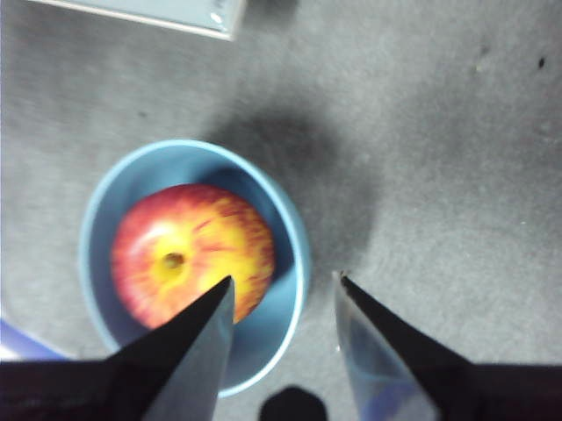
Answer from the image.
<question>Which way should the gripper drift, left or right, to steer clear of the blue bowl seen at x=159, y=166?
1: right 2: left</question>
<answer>1</answer>
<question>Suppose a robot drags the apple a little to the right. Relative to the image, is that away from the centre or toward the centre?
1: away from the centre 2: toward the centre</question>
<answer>2</answer>
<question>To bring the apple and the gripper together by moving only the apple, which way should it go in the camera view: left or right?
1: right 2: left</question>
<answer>1</answer>
